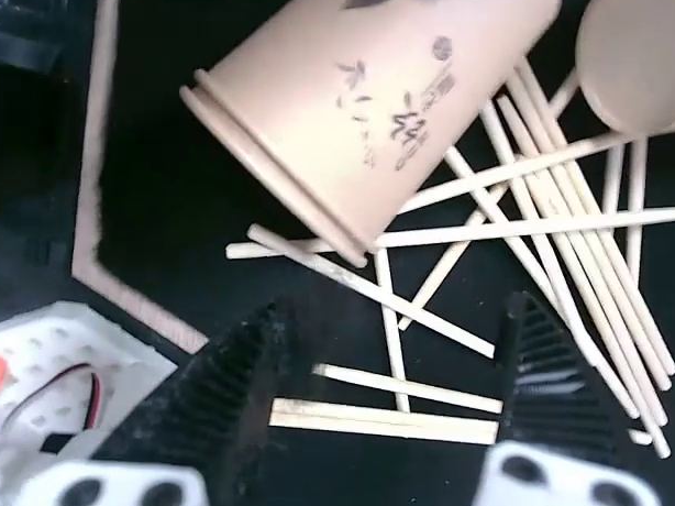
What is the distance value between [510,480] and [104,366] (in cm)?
15.4

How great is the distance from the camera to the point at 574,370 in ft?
0.32

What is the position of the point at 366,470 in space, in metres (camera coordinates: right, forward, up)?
(0.013, 0.233, -0.100)

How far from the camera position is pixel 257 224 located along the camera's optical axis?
0.19m

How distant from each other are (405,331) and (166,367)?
100 millimetres

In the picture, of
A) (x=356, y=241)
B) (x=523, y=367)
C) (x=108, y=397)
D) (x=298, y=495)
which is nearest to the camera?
(x=523, y=367)

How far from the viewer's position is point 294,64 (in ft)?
0.42

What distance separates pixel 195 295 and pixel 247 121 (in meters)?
0.09

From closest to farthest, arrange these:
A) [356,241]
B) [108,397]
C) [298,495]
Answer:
[356,241], [108,397], [298,495]

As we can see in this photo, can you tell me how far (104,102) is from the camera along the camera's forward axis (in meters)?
0.17

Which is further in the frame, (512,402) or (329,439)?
(329,439)

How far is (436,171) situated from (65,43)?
0.14 metres

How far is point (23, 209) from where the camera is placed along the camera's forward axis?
0.17m

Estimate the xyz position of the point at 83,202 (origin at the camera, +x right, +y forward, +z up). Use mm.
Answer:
(-91, 178, 18)

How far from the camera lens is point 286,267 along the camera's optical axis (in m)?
0.20

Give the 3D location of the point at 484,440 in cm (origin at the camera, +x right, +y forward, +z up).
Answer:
(7.0, 24.1, -8.9)

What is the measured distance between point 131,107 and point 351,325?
4.72 inches

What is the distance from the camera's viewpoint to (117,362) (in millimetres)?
184

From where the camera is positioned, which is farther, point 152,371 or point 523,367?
point 152,371

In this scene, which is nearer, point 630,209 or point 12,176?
point 12,176

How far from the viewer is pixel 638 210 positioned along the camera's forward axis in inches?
9.06

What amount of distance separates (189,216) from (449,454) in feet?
0.54

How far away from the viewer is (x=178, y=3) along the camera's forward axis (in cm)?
16.8
